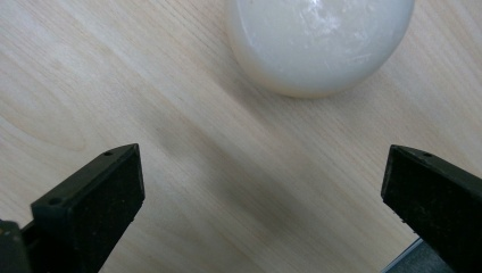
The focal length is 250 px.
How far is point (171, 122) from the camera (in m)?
0.124
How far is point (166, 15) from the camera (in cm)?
11.4
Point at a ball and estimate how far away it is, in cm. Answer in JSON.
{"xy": [321, 40], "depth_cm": 8.0}
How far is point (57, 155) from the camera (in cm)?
12.6
